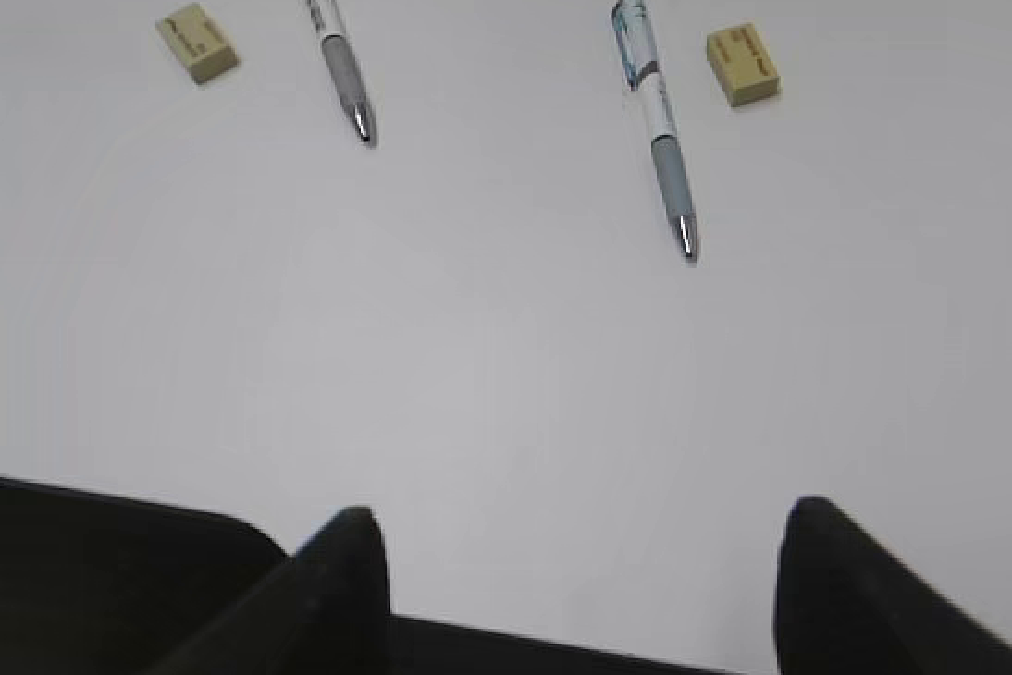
Query: Which half of the photo could you skip when looking for the yellow eraser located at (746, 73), right or left?
Result: left
Query: When adding a border on one side to centre the yellow eraser, which side gets the border, left or right?
Result: right
